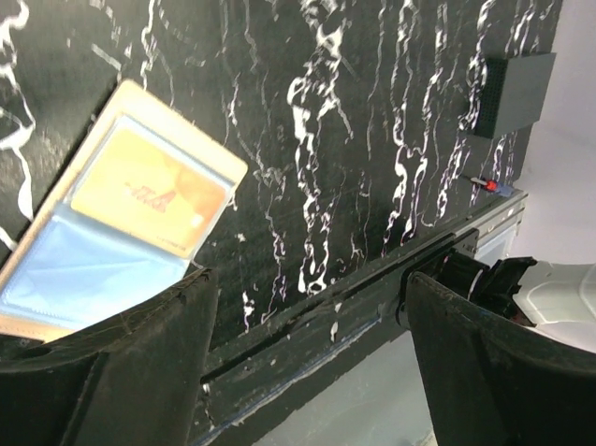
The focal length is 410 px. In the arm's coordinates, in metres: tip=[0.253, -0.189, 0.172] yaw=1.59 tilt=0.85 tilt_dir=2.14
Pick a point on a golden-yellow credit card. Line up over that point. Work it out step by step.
Golden-yellow credit card: pixel (156, 196)
Spot straight below the gripper: (141, 176)
Error right in the image ~ 0.007 m
Error up in the image ~ -0.015 m
Image right, in the arm's axes = (cos(yaw), sin(yaw)) = (cos(1.59), sin(1.59)) = (-0.019, 1.000)
Image up, in the arm's axes = (-sin(yaw), cos(yaw)) = (-1.000, -0.019)
Move = error right * image right + error up * image up = 0.007 * (-0.019, 1.000) + (-0.015) * (-1.000, -0.019) = (0.015, 0.007) m
Goal = tip + move = (0.253, -0.189) + (0.015, 0.007) = (0.268, -0.182) m
Length of the move = sqrt(0.015**2 + 0.007**2) = 0.017 m
Lined up to begin with (within 0.02 m)? 0.017 < 0.02, so yes
